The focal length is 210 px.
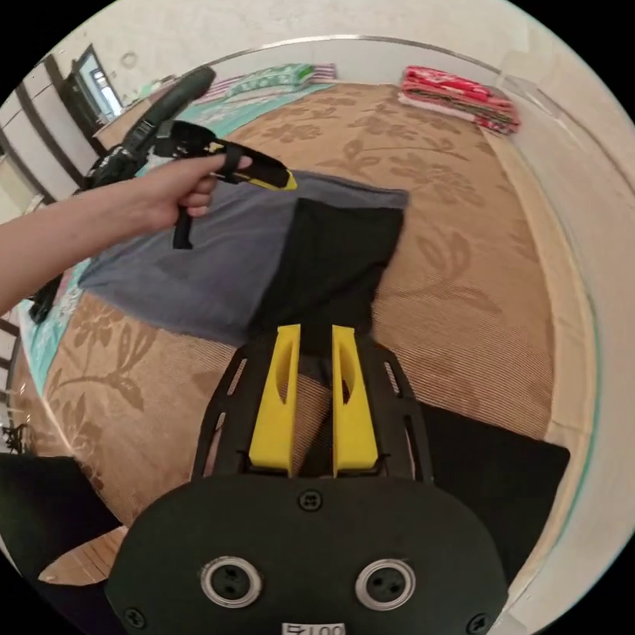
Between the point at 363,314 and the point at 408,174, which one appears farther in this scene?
the point at 408,174

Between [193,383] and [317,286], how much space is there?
9.70 inches

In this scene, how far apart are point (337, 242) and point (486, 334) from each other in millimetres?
287

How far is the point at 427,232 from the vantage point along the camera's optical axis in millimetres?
370

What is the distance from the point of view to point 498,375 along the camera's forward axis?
24.4 centimetres

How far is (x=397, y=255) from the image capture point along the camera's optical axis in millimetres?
348

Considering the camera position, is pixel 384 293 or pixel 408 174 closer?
pixel 384 293

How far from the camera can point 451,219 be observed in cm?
38.4

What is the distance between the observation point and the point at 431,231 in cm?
37.0

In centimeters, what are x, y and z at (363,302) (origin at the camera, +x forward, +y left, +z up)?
(31.3, -6.7, 2.2)

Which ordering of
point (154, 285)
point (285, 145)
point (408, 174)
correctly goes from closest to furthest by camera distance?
point (154, 285) → point (408, 174) → point (285, 145)

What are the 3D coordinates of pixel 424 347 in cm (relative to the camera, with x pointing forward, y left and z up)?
(27.6, -14.8, -3.9)

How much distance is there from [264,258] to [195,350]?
0.640ft

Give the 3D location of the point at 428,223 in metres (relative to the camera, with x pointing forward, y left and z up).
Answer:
(0.380, -0.222, 0.188)

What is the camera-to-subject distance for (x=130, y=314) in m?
0.35

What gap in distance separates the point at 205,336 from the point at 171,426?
157 mm

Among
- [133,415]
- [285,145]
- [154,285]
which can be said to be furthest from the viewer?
[285,145]

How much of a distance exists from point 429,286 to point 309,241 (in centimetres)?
21.6

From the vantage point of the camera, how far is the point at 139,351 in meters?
0.32

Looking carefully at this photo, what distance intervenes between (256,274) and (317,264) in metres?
0.10

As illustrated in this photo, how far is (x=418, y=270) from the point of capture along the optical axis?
33.3cm

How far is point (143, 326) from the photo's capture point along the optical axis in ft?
1.12
